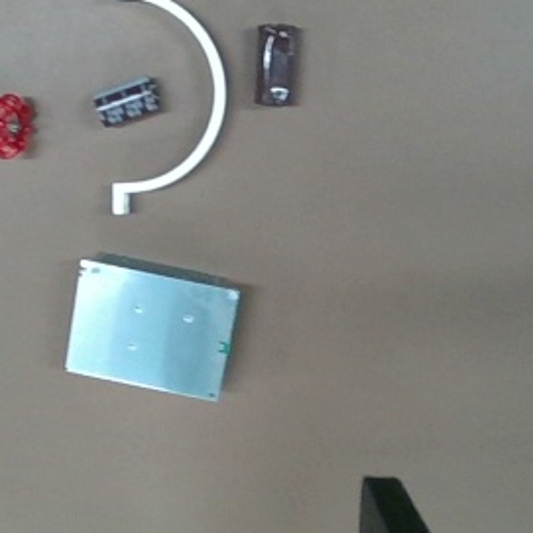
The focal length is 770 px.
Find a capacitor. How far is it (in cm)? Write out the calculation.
Location: (130, 103)
Opposite edges: (97, 115), (159, 90)
Size in the image = √((159 − 97)² + (115 − 90)²) = 67 px
Actual size ≈ 5.3 cm
Depth = focal length × actual size / size in the image = 770 × 5.3 / 67 = 60.9 cm
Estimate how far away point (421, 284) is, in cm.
63.6
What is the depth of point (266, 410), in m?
0.669
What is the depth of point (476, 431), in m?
0.655
